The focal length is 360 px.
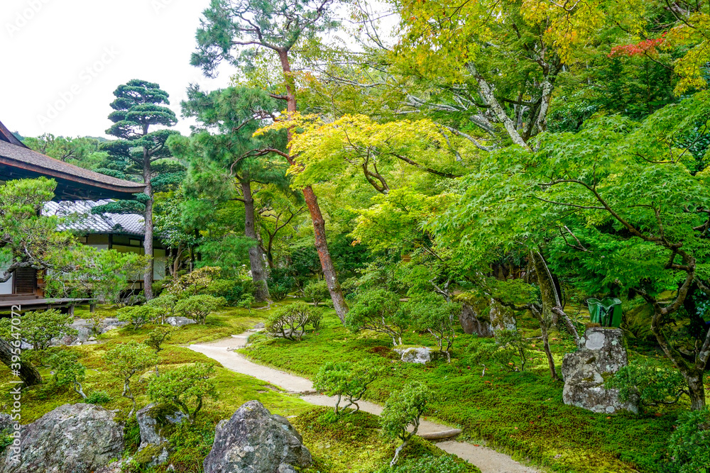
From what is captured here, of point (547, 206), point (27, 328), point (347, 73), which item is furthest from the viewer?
point (347, 73)

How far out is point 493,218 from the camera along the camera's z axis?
11.5 ft

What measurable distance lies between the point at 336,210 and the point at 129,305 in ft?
31.5

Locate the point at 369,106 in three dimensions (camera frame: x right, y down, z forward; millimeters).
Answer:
(409, -3650, 10234)

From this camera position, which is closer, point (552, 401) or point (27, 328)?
point (552, 401)

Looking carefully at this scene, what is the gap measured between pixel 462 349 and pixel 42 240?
26.8 ft

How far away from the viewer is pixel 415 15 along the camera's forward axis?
465cm

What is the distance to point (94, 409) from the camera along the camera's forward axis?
4723mm

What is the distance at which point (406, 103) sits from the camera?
9805 millimetres

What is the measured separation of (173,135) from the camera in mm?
15617

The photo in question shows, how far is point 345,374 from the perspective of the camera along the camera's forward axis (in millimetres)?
4469

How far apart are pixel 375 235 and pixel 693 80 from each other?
18.0 feet

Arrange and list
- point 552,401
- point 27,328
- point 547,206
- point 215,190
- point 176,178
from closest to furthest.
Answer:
1. point 547,206
2. point 552,401
3. point 27,328
4. point 215,190
5. point 176,178

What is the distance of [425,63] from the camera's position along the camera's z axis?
5.50 metres

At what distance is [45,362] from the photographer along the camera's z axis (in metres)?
6.05

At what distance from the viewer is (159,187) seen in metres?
17.3

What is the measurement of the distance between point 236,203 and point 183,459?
16.0 m

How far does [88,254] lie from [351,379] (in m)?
4.86

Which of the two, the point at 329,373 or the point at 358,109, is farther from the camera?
the point at 358,109

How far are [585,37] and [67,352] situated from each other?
1043cm

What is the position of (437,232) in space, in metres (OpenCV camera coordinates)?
(0.96, -0.04, 4.25)

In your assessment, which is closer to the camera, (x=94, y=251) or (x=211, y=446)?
(x=211, y=446)

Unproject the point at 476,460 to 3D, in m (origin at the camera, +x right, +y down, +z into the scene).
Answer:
(1.41, 2.62, 4.25)
